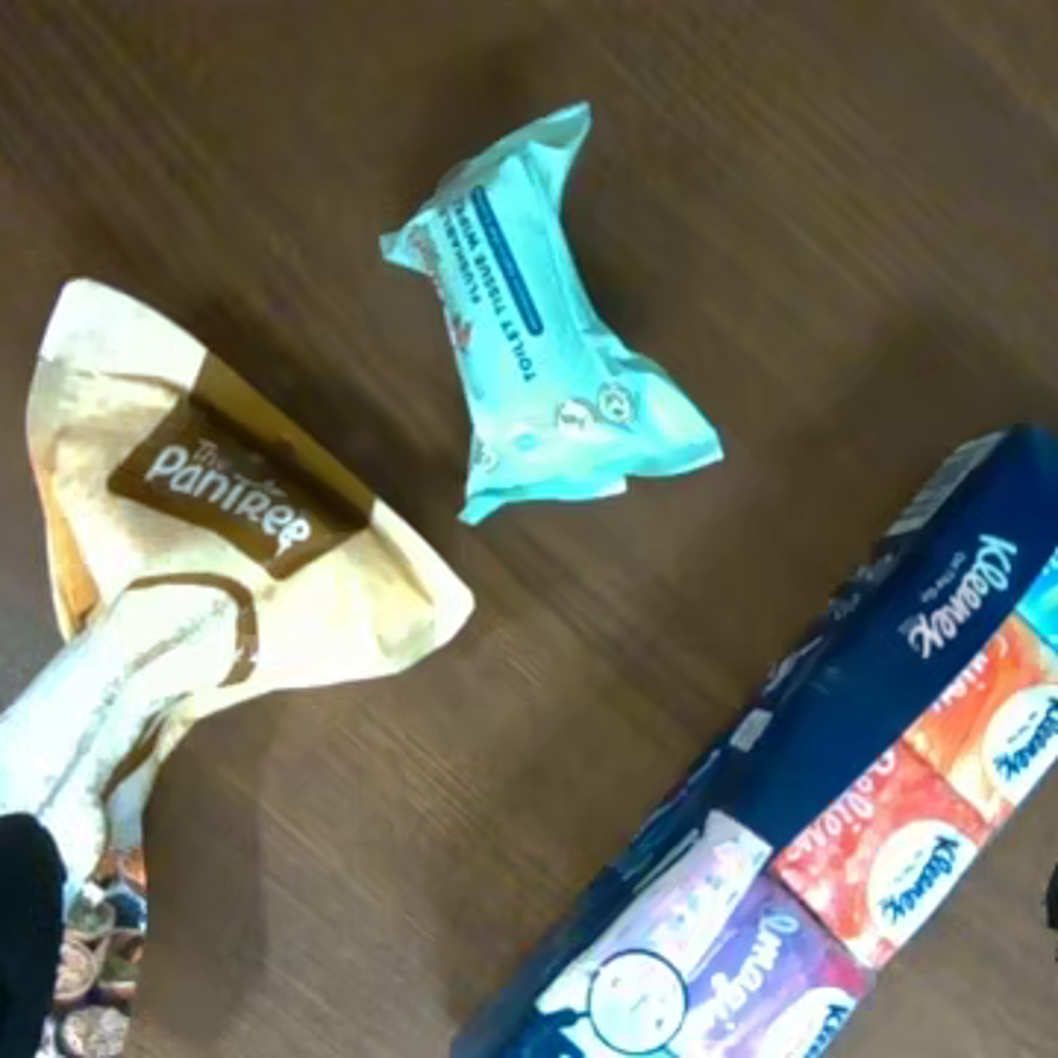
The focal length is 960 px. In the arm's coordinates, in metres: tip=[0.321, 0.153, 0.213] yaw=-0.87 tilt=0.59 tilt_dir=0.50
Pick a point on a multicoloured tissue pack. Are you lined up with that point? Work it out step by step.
Multicoloured tissue pack: pixel (792, 865)
Spot straight below the gripper: (500, 712)
Gap right in the image ≈ 0.080 m
Gap up in the image ≈ -0.037 m
Image right, in the arm's axes = (cos(yaw), sin(yaw)) = (cos(-0.87), sin(-0.87)) = (0.645, -0.764)
Image up, in the arm's axes = (-sin(yaw), cos(yaw)) = (0.764, 0.645)
Move = gap right × image right + gap up × image up = 0.080 × (0.645, -0.764) + (-0.037) × (0.764, 0.645) = (0.023, -0.085) m
New position = tip + move = (0.321, 0.153) + (0.023, -0.085) = (0.344, 0.068) m
Distance to move = √(0.023² + (-0.085)²) = 0.088 m
Lined up (within 0.02 m)? 0.088 ≥ 0.02, so no
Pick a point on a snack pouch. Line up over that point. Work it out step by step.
Snack pouch: pixel (251, 586)
Spot straight below the gripper: (500, 712)
Gap right in the image ≈ -0.074 m
Gap up in the image ≈ 0.038 m
Image right, in the arm's axes = (cos(yaw), sin(yaw)) = (cos(-0.87), sin(-0.87)) = (0.645, -0.764)
Image up, in the arm's axes = (-sin(yaw), cos(yaw)) = (0.764, 0.645)
Move = gap right × image right + gap up × image up = -0.074 × (0.645, -0.764) + 0.038 × (0.764, 0.645) = (-0.019, 0.081) m
New position = tip + move = (0.321, 0.153) + (-0.019, 0.081) = (0.302, 0.234) m
Distance to move = √((-0.019)² + 0.081²) = 0.083 m
Lined up to begin with (within 0.02 m)? 0.083 ≥ 0.02, so no
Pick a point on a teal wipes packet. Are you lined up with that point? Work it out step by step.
Teal wipes packet: pixel (583, 421)
Spot straight below the gripper: (500, 712)
Gap right in the image ≈ 0.020 m
Gap up in the image ≈ 0.089 m
Image right, in the arm's axes = (cos(yaw), sin(yaw)) = (cos(-0.87), sin(-0.87)) = (0.645, -0.764)
Image up, in the arm's axes = (-sin(yaw), cos(yaw)) = (0.764, 0.645)
Move = gap right × image right + gap up × image up = 0.020 × (0.645, -0.764) + 0.089 × (0.764, 0.645) = (0.081, 0.042) m
New position = tip + move = (0.321, 0.153) + (0.081, 0.042) = (0.402, 0.195) m
Distance to move = √(0.081² + 0.042²) = 0.091 m
Lined up (within 0.02 m)? 0.091 ≥ 0.02, so no
